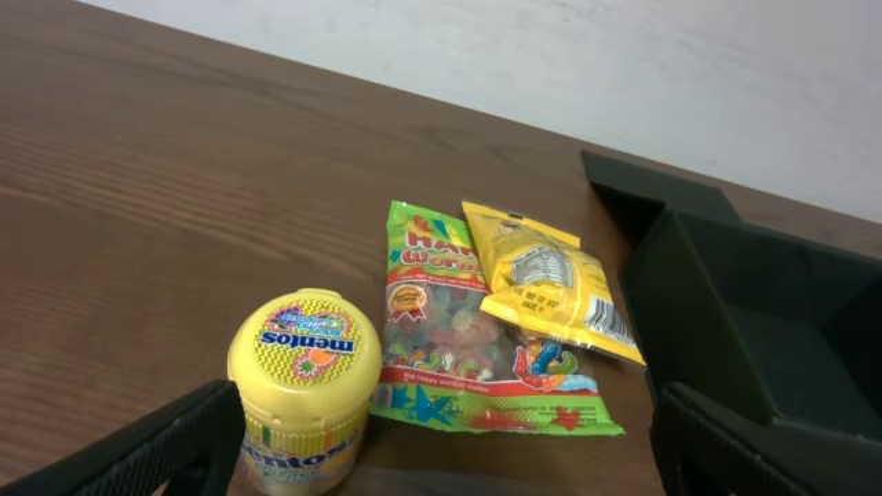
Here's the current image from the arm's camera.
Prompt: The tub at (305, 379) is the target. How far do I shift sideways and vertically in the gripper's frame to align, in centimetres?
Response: Move 4.9 centimetres to the left and 3.9 centimetres down.

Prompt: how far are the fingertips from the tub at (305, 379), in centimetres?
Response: Something like 8.1 centimetres.

